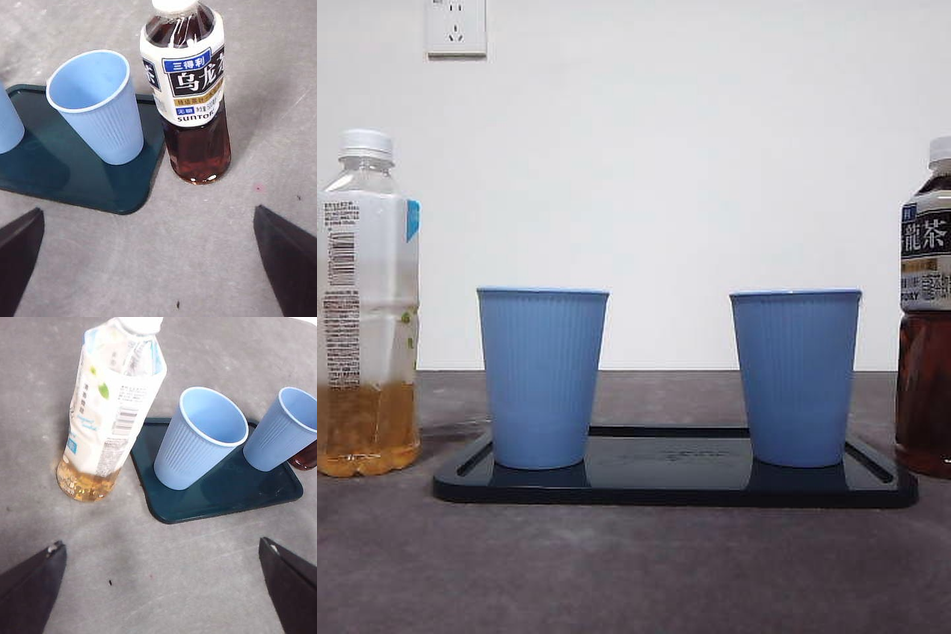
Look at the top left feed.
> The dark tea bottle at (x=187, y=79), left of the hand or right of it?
Should be right.
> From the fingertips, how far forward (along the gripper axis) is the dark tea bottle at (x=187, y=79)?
About 12.9 cm, forward only.
